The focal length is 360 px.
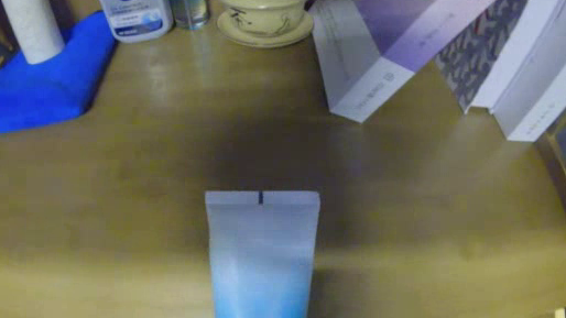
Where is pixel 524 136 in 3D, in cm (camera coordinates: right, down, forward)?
(20.6, -2.7, 25.0)

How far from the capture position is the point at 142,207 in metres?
0.211

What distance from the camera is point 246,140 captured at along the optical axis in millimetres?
245

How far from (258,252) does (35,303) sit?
16.8cm

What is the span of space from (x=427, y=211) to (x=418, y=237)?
2.2cm

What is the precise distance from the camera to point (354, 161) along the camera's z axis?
0.775 feet

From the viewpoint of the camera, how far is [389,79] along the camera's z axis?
0.219 m

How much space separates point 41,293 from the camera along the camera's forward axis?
0.555ft

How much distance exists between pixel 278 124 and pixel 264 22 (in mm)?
106

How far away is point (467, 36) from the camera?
0.808 ft

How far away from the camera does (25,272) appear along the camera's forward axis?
17.6cm

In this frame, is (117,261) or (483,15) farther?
(483,15)

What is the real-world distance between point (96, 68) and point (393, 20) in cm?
24.7

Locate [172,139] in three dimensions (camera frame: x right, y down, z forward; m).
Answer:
(-0.079, -0.017, 0.245)

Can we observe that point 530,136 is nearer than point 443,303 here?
No

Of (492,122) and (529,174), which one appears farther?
(492,122)

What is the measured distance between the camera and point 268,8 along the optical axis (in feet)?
0.853

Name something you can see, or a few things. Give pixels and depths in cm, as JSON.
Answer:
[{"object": "wooden countertop", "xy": [80, 230], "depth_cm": 19.9}, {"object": "white pump bottle", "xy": [28, 6], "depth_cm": 23.4}, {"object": "blue cloth", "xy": [43, 83], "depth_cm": 25.0}, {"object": "lidded tea bowl", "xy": [264, 6], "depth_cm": 25.9}, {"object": "white lotion bottle", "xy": [132, 0], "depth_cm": 26.7}]
